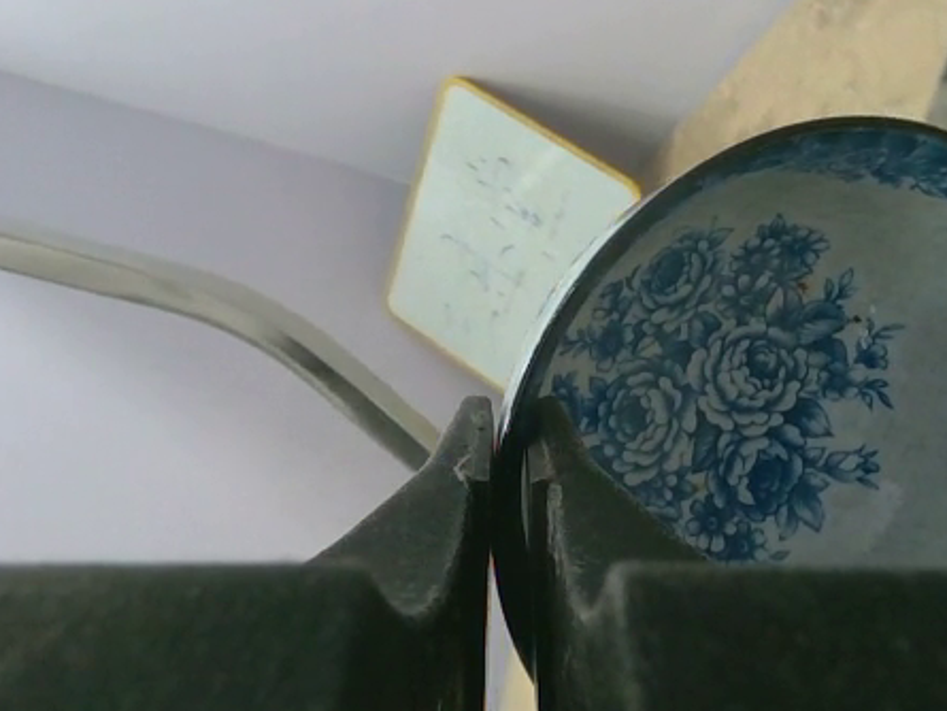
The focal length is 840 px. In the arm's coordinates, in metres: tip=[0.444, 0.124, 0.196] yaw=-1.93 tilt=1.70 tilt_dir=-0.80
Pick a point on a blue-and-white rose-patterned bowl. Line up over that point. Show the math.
Blue-and-white rose-patterned bowl: pixel (833, 354)
Spot straight below the gripper: (634, 445)
Gap right in the image ~ 0.020 m
Gap up in the image ~ 0.019 m
Image right, in the arm's axes = (cos(yaw), sin(yaw)) = (cos(-1.93), sin(-1.93)) = (-0.352, -0.936)
Image up, in the arm's axes = (-sin(yaw), cos(yaw)) = (0.936, -0.352)
Move = gap right * image right + gap up * image up = 0.020 * (-0.352, -0.936) + 0.019 * (0.936, -0.352) = (0.011, -0.025) m
Target = tip + move = (0.444, 0.124) + (0.011, -0.025) = (0.455, 0.099) m
Length of the move = sqrt(0.011**2 + (-0.025)**2) = 0.027 m
Lined up to begin with (within 0.02 m)? 0.027 >= 0.02, so no
